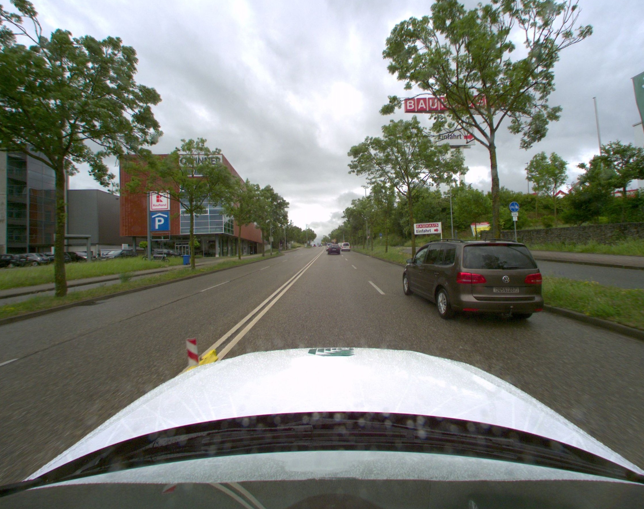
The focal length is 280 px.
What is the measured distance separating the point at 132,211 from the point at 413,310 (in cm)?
5313

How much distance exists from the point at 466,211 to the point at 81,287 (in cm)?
3063

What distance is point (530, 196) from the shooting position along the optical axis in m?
46.6

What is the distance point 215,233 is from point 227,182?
31.5 meters

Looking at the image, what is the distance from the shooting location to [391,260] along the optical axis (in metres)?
22.5

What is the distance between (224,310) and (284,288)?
3.12m

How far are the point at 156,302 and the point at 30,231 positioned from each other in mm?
67376

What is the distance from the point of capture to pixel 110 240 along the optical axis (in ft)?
201

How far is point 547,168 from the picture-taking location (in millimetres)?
21364

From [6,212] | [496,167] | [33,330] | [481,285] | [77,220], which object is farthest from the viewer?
[77,220]

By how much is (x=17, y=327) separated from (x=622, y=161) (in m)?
25.7

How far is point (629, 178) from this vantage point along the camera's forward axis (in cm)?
1349

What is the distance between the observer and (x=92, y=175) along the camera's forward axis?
11792mm

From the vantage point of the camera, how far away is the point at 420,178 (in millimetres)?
19099

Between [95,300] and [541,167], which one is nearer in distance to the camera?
[95,300]

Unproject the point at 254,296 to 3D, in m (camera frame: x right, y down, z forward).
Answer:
(-2.05, 1.26, 8.66)

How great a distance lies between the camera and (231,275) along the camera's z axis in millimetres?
16276

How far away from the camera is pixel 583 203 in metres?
16.8

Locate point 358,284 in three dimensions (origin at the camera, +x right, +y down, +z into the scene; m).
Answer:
(1.40, 1.11, 10.61)

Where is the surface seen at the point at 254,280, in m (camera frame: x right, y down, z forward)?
(-3.10, 1.16, 12.90)

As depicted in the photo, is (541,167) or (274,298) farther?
(541,167)

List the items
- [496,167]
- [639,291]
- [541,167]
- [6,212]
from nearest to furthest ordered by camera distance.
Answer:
[639,291] → [496,167] → [541,167] → [6,212]

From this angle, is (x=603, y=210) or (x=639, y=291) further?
(x=603, y=210)
